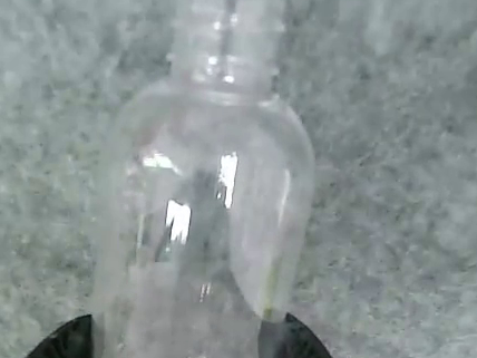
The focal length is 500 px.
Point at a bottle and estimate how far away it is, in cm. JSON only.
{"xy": [208, 167], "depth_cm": 11.0}
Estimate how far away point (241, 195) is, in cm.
11.3
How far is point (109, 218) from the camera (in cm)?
12.1
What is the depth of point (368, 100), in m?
0.113
